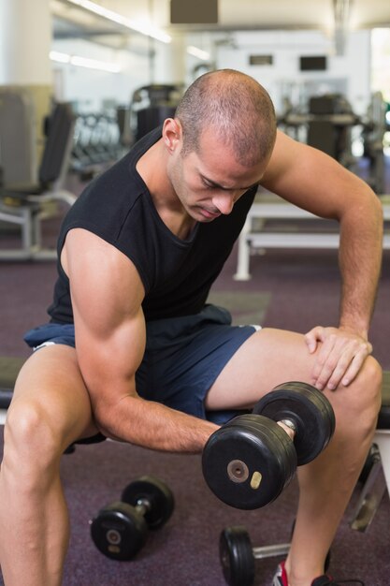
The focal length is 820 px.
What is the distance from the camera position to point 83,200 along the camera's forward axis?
1435mm

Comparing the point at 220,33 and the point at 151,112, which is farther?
the point at 220,33

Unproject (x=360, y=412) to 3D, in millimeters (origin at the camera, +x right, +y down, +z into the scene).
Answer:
(278, 200, 1380)

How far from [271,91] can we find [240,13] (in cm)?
174

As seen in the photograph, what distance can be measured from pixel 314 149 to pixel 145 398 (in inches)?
23.5

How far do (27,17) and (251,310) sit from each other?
414cm

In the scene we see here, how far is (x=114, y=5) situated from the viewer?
286 inches

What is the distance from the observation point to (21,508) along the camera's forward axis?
1.22m

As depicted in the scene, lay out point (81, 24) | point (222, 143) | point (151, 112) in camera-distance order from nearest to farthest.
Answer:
point (222, 143), point (151, 112), point (81, 24)

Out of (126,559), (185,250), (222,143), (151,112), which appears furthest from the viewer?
(151,112)

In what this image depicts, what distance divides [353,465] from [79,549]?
2.23 feet

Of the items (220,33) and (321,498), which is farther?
(220,33)

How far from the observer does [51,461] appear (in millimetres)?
1242

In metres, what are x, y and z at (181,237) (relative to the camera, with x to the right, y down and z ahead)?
(-0.02, -0.10, 1.47)

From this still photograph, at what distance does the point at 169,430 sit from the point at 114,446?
110 cm

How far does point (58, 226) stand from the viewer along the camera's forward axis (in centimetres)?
654

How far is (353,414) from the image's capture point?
4.53ft

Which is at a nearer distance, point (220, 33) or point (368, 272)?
point (368, 272)

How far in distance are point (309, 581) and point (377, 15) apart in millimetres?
6751

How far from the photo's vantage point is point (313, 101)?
23.1 ft

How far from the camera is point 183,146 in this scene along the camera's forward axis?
1.29 metres

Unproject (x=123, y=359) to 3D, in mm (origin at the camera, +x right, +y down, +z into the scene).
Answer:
(-117, 110, 1351)

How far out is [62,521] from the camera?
1.27 meters
